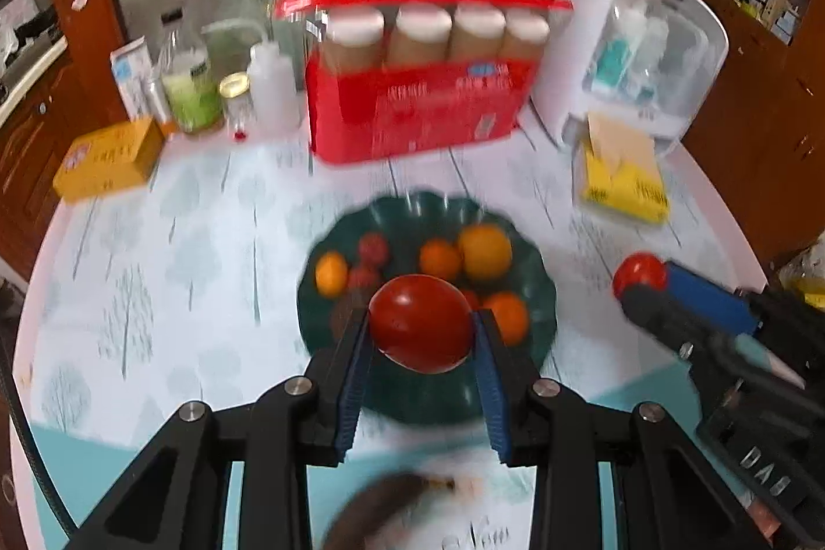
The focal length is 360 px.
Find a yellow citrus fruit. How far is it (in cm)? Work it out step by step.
Pixel: (484, 246)
Edges: (478, 224), (493, 279)
Apparent size = sqrt((493 - 478)**2 + (279 - 224)**2) = 57 px
True size ~ 5.4 cm
Depth = focal length * true size / apparent size = 360 * 5.4 / 57 = 34.1 cm
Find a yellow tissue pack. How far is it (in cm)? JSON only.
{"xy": [616, 172], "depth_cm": 39.0}
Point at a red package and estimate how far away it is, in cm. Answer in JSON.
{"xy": [383, 112], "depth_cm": 36.8}
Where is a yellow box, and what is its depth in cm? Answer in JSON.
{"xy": [112, 159], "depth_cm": 35.0}
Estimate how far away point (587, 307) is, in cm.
35.0
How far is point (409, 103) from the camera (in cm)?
36.6
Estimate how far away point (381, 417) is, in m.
0.273
